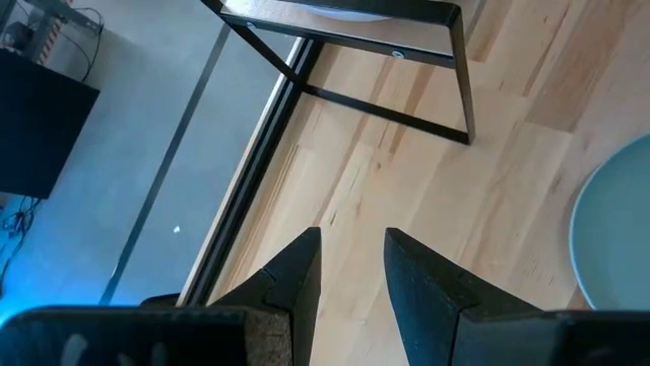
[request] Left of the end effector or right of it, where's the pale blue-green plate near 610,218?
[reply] right
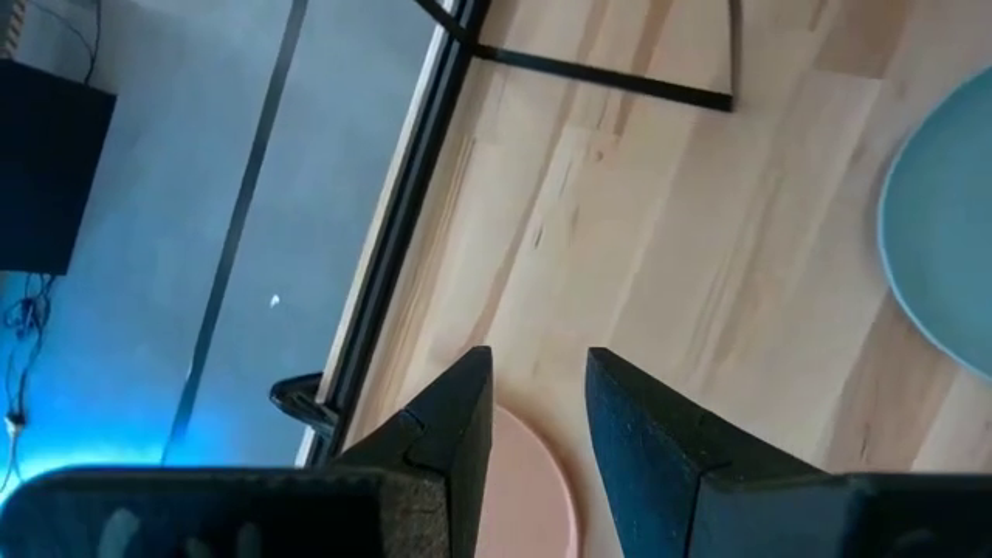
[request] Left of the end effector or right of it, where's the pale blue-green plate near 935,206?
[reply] right
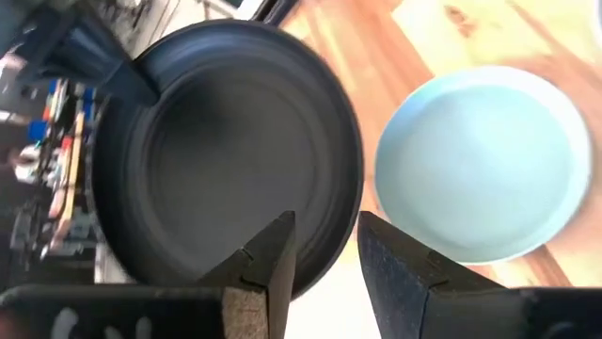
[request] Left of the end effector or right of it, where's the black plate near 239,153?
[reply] left
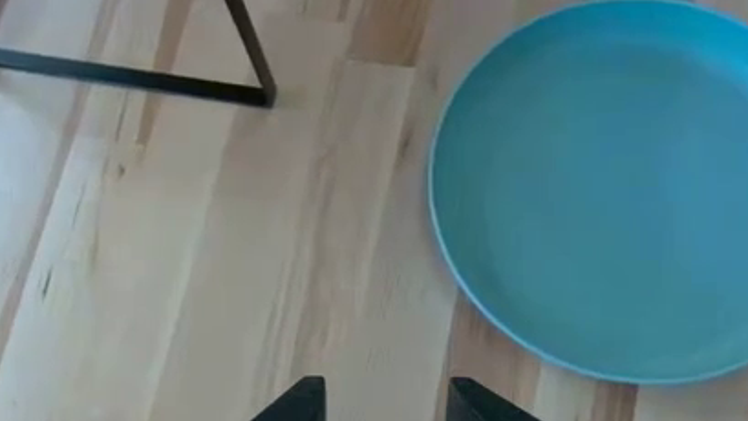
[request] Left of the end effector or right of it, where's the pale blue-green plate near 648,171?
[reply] right
